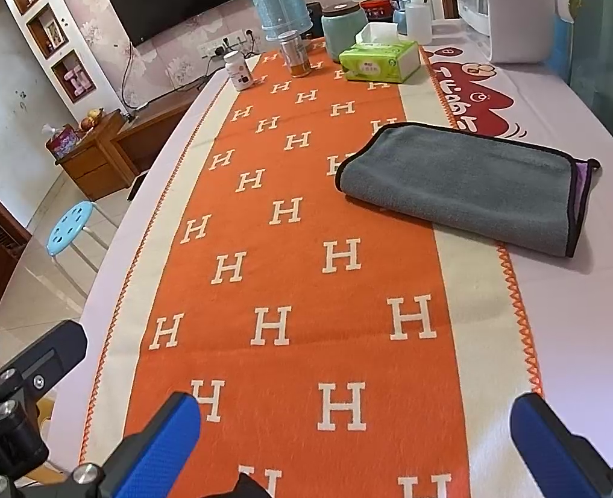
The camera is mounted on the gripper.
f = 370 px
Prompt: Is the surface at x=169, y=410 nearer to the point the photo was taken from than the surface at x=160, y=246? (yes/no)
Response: Yes

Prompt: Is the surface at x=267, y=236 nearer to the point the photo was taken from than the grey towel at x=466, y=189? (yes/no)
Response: No

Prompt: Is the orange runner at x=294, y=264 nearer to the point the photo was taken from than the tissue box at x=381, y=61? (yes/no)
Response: Yes

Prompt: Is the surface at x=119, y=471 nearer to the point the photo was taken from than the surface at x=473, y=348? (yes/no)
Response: Yes

